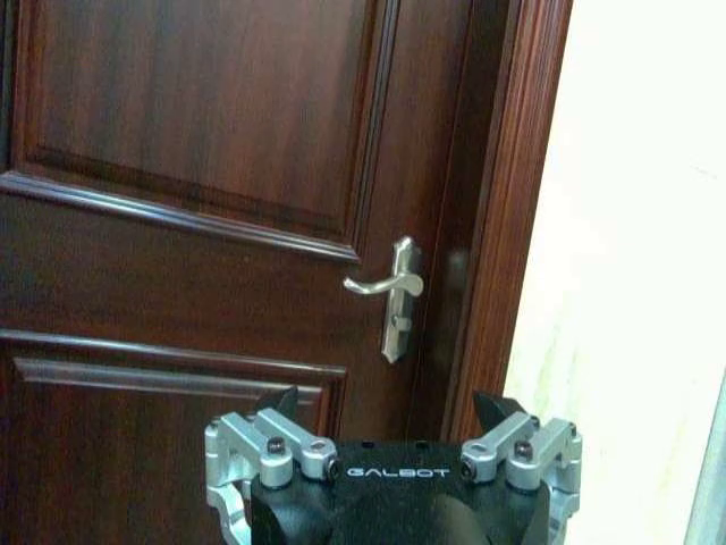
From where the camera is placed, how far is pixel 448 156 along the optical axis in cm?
53.7

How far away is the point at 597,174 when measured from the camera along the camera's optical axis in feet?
1.68

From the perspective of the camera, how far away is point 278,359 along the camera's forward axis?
0.51 m

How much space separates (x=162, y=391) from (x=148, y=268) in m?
0.12

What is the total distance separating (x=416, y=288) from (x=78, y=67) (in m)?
0.44

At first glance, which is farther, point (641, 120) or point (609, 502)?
point (609, 502)

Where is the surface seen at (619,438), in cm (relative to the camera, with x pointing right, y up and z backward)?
(40.7, -19.6, -59.0)

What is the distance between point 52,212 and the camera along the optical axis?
413 mm

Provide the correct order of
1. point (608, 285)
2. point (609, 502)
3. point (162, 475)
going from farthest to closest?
1. point (609, 502)
2. point (608, 285)
3. point (162, 475)

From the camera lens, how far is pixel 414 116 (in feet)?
1.71

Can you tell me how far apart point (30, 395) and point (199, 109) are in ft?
1.06

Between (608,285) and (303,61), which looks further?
(608,285)

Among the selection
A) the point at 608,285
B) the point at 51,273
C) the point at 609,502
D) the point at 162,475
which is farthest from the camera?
the point at 609,502

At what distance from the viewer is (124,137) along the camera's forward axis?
0.42 meters

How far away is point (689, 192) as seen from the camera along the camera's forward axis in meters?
0.57

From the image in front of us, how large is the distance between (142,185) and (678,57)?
2.433 ft

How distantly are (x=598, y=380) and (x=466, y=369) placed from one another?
246mm

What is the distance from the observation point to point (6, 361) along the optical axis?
0.42m

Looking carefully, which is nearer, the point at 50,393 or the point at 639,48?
the point at 50,393

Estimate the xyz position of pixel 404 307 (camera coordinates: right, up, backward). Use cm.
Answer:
(5.2, -3.3, -53.0)

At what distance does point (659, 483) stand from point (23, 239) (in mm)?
967

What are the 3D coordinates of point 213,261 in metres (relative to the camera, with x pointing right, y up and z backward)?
(-0.197, 0.015, -0.468)

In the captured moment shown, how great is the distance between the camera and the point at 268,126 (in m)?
0.47
